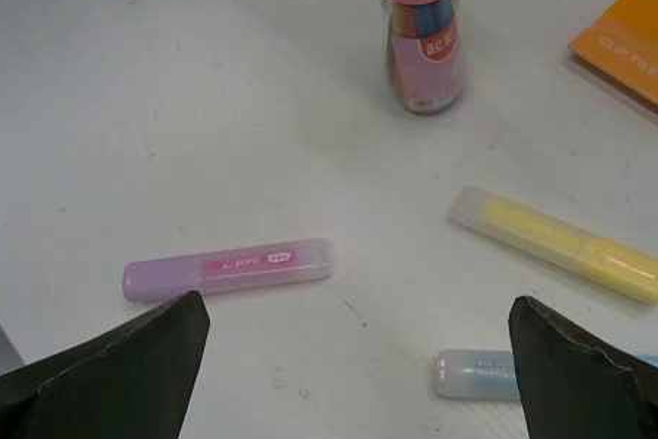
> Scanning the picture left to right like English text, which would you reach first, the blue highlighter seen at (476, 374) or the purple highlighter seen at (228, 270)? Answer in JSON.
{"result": "the purple highlighter"}
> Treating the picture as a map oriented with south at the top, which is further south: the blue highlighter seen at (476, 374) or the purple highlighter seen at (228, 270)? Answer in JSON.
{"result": "the purple highlighter"}
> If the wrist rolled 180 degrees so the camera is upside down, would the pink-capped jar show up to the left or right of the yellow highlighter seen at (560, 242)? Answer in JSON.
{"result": "right"}
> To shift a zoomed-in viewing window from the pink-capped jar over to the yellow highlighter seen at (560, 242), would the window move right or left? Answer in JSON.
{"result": "right"}
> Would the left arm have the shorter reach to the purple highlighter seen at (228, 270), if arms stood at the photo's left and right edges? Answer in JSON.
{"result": "yes"}
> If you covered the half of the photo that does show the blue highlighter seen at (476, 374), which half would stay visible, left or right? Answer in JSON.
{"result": "left"}
